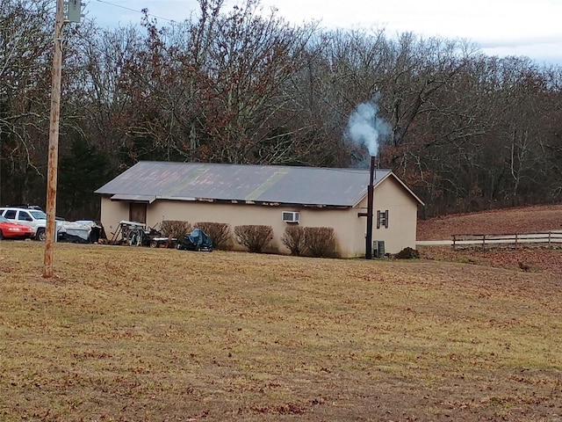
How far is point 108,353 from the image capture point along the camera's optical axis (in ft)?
39.8

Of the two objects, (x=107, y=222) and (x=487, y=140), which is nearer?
(x=107, y=222)

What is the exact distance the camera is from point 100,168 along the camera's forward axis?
5209cm

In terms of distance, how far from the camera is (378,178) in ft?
119

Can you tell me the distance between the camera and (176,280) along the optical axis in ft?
72.4

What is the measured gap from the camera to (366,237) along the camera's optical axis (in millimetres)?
34281

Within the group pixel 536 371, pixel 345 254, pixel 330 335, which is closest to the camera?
pixel 536 371

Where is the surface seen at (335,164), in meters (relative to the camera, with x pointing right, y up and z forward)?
(3.62, 3.04, 56.16)

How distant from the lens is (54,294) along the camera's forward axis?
17.9 m

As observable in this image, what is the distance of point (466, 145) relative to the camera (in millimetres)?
67375

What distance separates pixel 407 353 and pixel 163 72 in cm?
3925

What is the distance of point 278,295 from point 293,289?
1.17 meters

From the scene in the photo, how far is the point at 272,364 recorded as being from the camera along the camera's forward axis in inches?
478

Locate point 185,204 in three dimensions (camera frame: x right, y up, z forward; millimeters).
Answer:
(-4100, 283, 36688)

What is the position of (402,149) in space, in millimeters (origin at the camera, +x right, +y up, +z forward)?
(7788, 3908, 54594)

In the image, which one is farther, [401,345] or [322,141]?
[322,141]

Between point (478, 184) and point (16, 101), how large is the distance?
1632 inches

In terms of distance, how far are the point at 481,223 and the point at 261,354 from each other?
47181 mm

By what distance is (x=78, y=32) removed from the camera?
149 feet

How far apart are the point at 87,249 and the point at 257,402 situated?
67.3ft

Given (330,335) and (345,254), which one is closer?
(330,335)

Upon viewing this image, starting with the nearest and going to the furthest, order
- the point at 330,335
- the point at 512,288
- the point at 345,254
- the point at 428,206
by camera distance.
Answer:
the point at 330,335, the point at 512,288, the point at 345,254, the point at 428,206

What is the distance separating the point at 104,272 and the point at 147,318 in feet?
22.0
